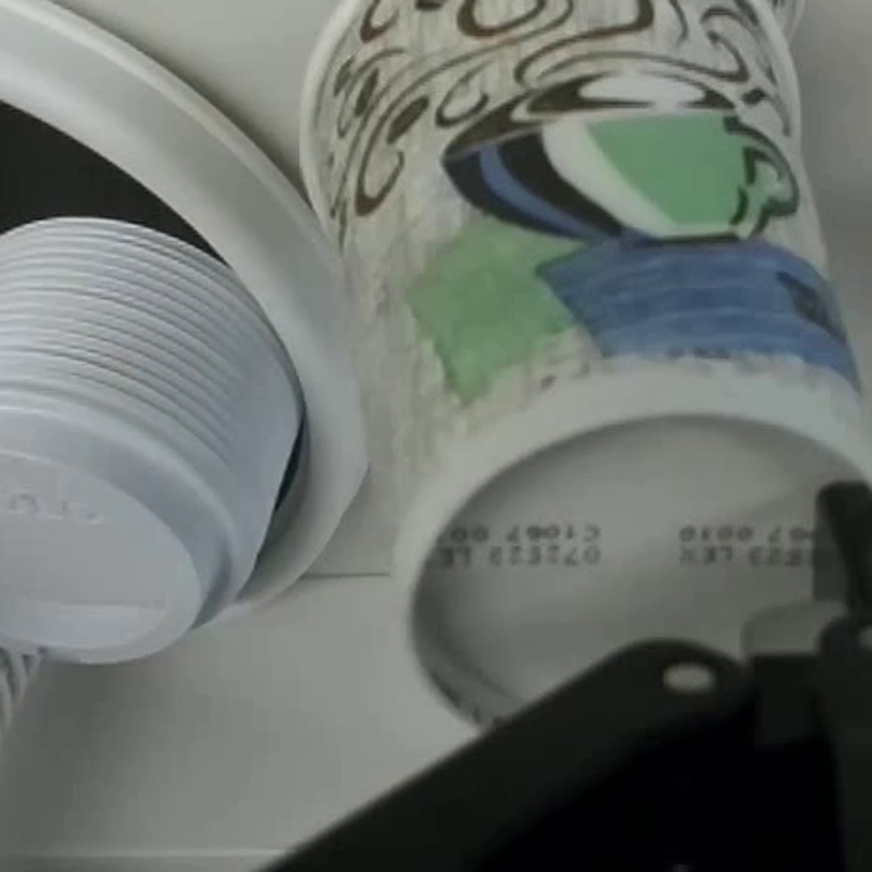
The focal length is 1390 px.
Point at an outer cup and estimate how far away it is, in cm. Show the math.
Pixel: (552, 116)
Endpoints: (361, 341), (820, 235)
Span in the image = √((820 − 361)² + (341 − 235)²) = 471 px
Actual span ≈ 6.1 cm
Depth = focal length × actual span / span in the image = 1390 × 6.1 / 471 = 18.0 cm
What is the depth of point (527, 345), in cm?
15.7
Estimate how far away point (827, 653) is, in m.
0.126
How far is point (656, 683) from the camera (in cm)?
11.8
